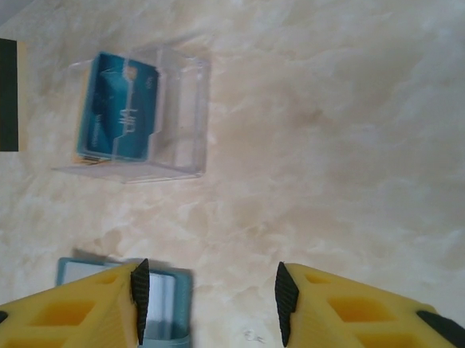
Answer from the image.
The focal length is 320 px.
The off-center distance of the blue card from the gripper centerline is 0.076 m to the left.
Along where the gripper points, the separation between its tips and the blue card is 0.184 m.
